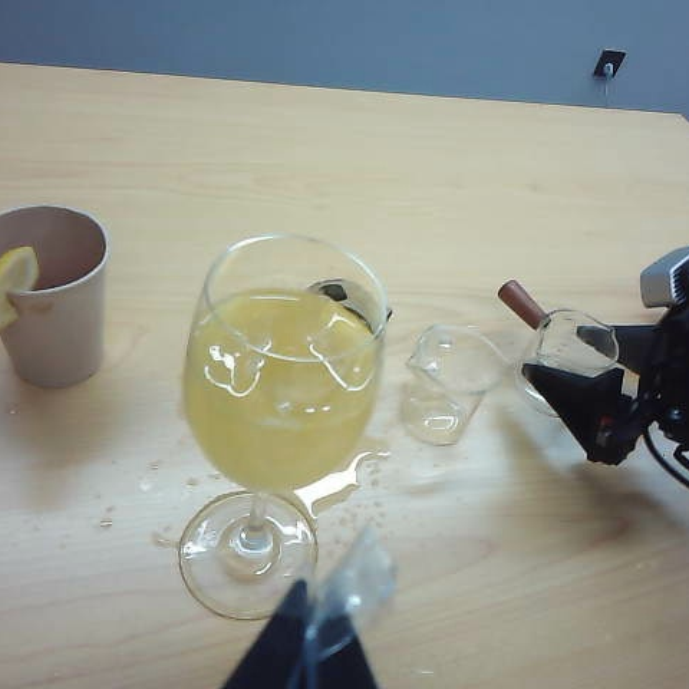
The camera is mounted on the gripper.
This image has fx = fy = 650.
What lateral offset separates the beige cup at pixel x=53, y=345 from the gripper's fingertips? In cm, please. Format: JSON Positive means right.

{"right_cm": -18.1}

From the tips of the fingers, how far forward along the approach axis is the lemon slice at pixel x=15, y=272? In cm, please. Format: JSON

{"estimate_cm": 24.2}

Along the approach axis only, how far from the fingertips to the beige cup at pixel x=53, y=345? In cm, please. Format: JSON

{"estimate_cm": 26.7}

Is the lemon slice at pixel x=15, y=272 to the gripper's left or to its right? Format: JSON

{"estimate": "left"}

